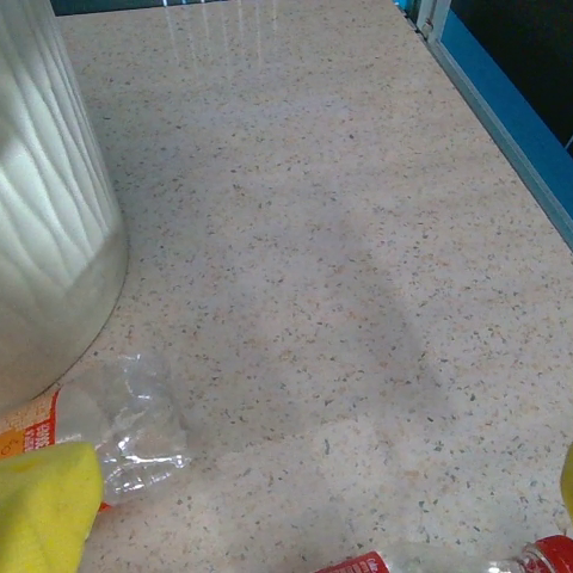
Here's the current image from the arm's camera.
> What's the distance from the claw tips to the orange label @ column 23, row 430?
Close to 15.5 centimetres.
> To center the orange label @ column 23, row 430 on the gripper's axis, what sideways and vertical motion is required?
Shift 12.2 centimetres to the left and 6.0 centimetres down.
